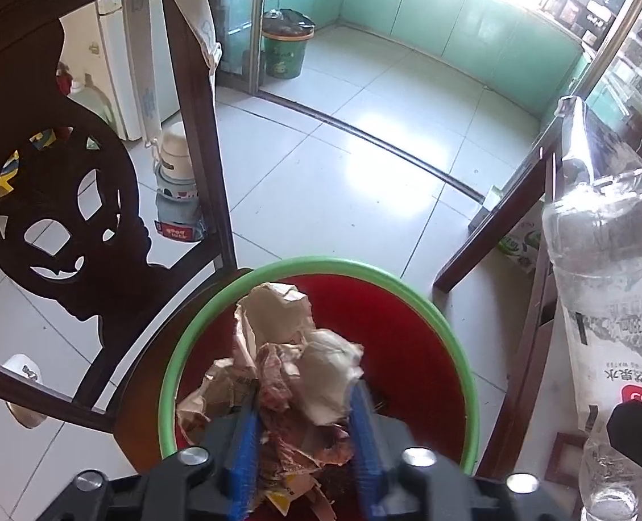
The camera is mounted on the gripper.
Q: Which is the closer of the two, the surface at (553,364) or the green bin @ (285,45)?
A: Going with the surface at (553,364).
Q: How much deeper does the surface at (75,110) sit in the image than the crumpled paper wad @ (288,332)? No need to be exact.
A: The gap is 9 centimeters.
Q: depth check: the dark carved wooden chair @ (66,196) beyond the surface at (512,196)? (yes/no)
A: no
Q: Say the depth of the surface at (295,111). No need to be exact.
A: Depth: 151 centimeters.
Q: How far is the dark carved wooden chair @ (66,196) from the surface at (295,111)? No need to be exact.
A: I get 141 centimeters.
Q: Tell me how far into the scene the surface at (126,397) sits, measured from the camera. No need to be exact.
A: The camera is 43 centimeters from the surface at (126,397).
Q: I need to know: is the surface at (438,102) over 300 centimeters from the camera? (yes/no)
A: no
